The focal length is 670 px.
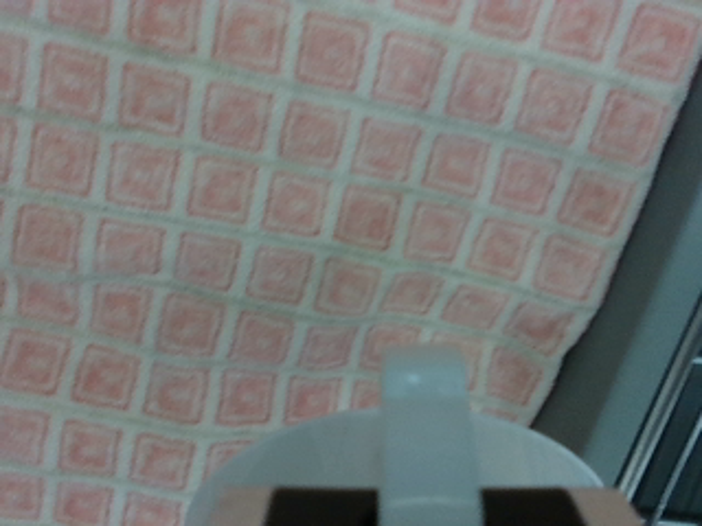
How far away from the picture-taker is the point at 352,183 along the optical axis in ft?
0.657

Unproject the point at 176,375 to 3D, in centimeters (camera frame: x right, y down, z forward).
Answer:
(-5.8, 3.6, 21.0)

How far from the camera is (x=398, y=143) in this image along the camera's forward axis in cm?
19.7

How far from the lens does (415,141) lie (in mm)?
197

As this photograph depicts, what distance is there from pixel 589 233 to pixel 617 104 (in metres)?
0.039

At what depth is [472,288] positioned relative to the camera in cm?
21.4

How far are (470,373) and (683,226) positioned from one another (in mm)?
80

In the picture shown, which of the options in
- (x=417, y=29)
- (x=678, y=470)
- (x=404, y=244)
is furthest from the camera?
(x=678, y=470)

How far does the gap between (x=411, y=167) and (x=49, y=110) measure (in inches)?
4.01

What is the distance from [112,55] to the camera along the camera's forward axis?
0.179 metres

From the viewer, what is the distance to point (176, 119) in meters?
0.187

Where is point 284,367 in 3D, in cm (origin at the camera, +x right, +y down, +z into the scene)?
(-2.5, 3.4, 21.7)

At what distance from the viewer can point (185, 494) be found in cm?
21.9

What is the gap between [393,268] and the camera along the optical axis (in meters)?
0.208

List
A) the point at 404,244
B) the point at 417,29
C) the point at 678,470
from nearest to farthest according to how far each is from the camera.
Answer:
the point at 417,29
the point at 404,244
the point at 678,470

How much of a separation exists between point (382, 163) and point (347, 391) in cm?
7.8

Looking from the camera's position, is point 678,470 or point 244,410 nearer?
point 244,410

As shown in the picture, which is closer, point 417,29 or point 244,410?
point 417,29

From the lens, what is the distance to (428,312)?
219mm

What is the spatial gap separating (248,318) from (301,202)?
0.133 feet

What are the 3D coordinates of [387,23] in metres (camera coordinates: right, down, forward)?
(0.007, -0.064, 0.182)

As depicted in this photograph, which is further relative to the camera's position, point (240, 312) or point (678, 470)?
point (678, 470)

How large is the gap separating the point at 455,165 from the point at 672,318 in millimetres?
79
